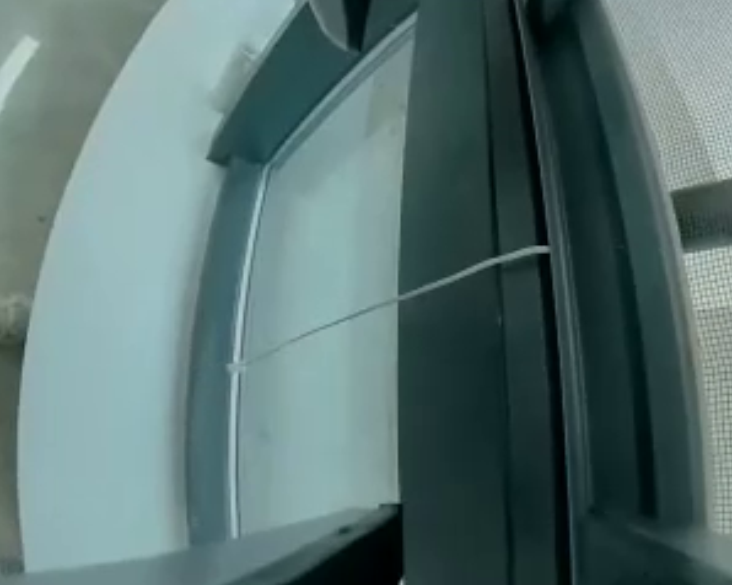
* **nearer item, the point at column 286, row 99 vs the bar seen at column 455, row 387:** The bar seen at column 455, row 387
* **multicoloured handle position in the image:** Not in the image
